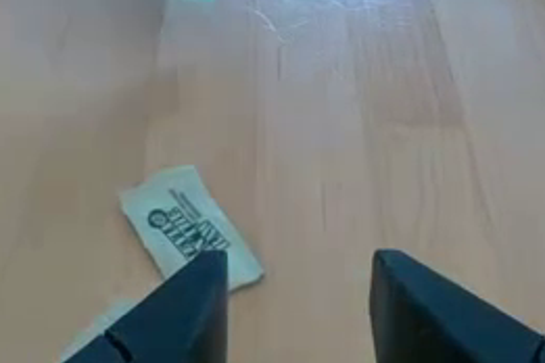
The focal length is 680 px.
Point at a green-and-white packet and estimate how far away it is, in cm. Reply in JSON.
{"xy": [180, 222], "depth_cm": 26.8}
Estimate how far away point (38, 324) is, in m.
0.240
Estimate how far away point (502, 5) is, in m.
0.365
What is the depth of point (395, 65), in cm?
33.2
